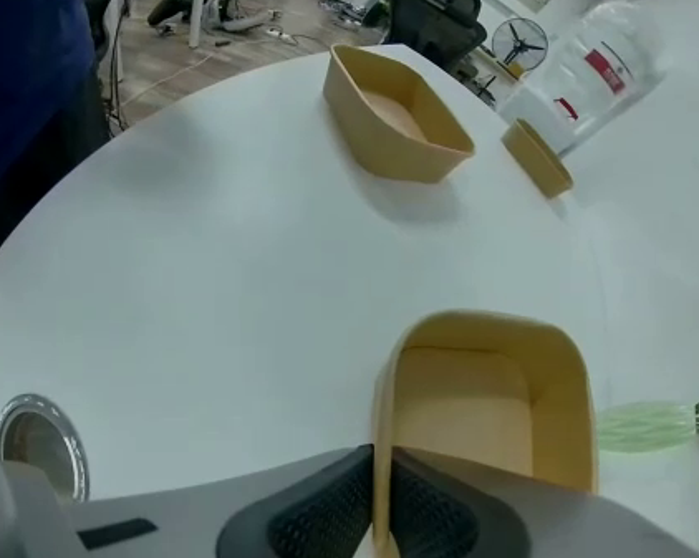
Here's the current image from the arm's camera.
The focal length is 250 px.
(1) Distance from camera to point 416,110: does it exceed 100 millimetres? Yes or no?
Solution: Yes.
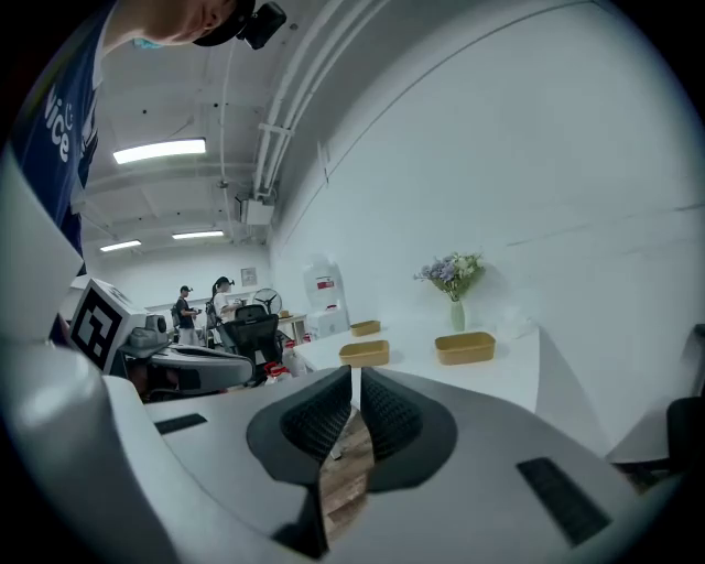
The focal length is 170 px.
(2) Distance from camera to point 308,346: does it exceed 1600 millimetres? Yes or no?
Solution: No.
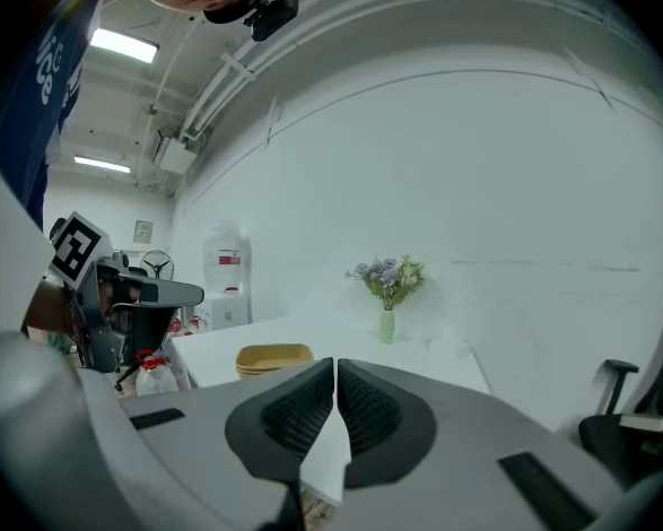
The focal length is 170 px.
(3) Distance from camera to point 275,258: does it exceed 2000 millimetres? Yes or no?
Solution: No.
